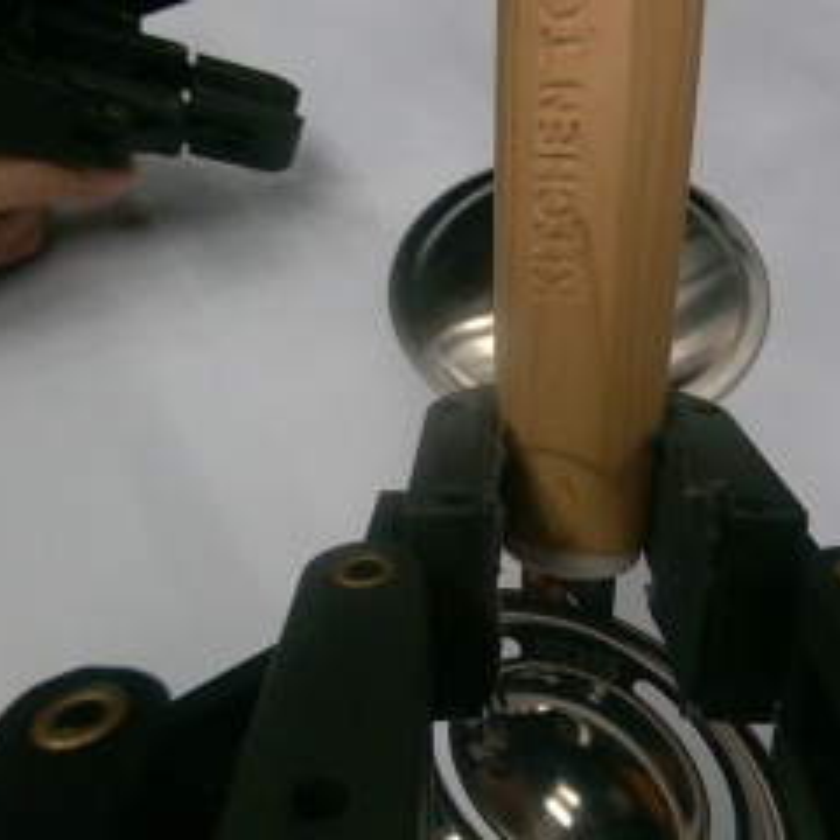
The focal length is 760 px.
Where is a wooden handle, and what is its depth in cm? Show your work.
Position in the image: (596, 57)
Endpoints: (498, 288), (673, 290)
Span in pixels = sqrt((673 - 498)^2 + (290 - 288)^2) = 175 px
True span ≈ 2.1 cm
Distance from the camera = focal length * true span / span in pixels = 760 * 2.1 / 175 = 9.1 cm
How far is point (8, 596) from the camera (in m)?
0.241
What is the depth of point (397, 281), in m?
0.303
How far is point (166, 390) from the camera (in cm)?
28.3
